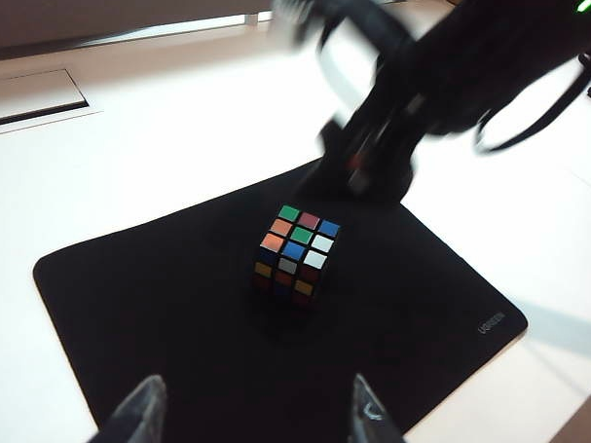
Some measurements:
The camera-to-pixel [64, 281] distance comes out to 38.0 centimetres.
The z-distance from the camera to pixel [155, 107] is 56.7 centimetres.
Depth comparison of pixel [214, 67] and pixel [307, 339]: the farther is pixel [214, 67].
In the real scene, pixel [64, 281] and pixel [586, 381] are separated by 46.6 centimetres, point to point.
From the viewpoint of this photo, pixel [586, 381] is 39.5 centimetres away.
